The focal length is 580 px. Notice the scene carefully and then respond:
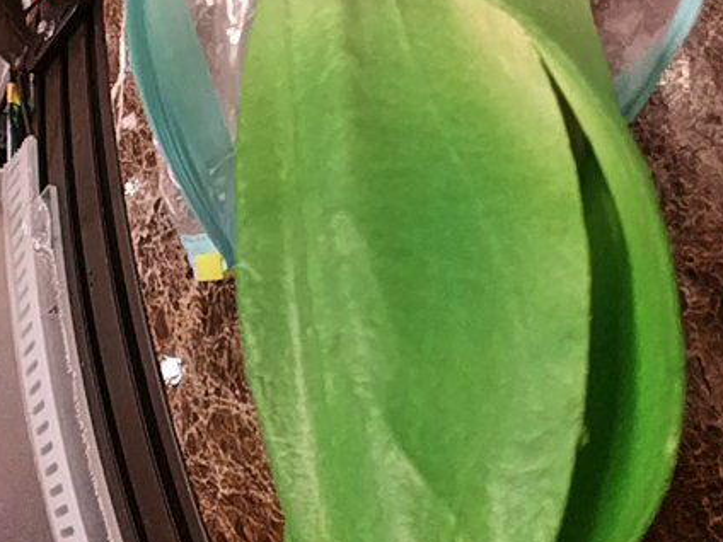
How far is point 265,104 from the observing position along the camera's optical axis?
0.062m

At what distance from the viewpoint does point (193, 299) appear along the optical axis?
20.4 cm

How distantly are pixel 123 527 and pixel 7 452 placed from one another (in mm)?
130

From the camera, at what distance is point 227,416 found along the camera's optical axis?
7.42 inches

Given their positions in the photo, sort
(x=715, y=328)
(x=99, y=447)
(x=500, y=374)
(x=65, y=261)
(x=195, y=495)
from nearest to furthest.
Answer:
(x=500, y=374), (x=715, y=328), (x=195, y=495), (x=99, y=447), (x=65, y=261)

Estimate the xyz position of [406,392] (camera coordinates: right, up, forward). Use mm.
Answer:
(4, -10, 48)

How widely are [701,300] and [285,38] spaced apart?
0.102m

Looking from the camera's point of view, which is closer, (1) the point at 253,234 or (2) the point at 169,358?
(1) the point at 253,234

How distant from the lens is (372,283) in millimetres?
51

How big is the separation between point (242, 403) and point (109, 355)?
0.277 feet

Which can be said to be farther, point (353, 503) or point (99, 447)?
point (99, 447)

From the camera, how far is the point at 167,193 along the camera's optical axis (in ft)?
0.721

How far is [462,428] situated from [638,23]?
0.123 m

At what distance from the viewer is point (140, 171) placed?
0.772ft

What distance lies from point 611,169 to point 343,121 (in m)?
0.026

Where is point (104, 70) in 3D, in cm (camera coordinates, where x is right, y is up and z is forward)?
(-13.4, 10.1, 27.0)

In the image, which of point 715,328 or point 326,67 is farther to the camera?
point 715,328

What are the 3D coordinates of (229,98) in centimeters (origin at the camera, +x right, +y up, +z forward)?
(-2.8, 3.5, 11.5)

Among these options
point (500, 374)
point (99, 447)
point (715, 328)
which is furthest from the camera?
point (99, 447)

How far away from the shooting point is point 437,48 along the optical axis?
5.5cm

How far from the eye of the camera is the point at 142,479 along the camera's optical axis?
0.214 m

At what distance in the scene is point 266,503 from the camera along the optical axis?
0.575 ft

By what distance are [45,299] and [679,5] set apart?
29.7cm
